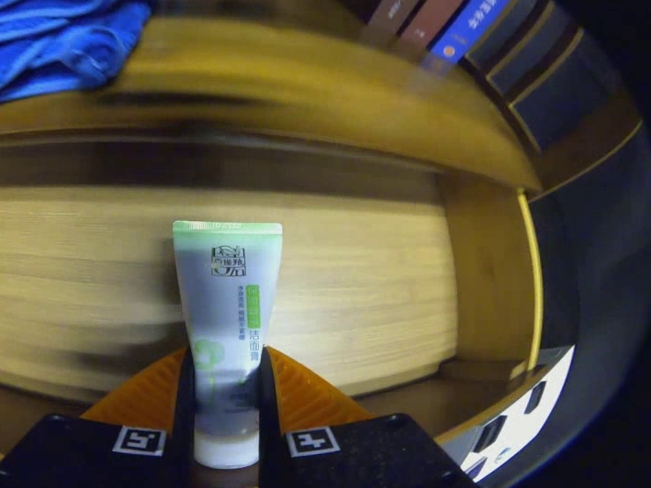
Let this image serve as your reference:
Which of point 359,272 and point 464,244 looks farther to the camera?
point 464,244

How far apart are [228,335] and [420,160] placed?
5.44 inches

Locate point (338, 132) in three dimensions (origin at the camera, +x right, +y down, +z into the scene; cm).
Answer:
(0.9, -6.0, 13.5)

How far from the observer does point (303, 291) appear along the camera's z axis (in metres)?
0.228

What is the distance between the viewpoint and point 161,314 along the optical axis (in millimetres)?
182

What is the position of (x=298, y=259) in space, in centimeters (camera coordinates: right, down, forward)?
(-2.0, 1.3, 23.1)

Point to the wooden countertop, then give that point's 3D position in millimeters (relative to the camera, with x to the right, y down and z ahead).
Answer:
(279,91), at (-17, -87, 131)

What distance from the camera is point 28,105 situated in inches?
2.77

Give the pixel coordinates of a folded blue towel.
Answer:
[5, 49]

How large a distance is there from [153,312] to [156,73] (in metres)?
0.175

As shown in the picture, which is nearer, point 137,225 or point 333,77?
point 333,77

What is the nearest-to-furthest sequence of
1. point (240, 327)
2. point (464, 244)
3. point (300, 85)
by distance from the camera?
1. point (240, 327)
2. point (300, 85)
3. point (464, 244)

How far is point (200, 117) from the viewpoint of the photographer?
0.107 metres

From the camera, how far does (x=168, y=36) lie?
0.386 ft

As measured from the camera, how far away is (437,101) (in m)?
0.193

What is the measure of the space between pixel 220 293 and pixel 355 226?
16.8 centimetres

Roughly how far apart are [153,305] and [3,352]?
151 millimetres

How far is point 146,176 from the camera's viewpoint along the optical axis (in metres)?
0.193

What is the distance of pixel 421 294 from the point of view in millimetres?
275
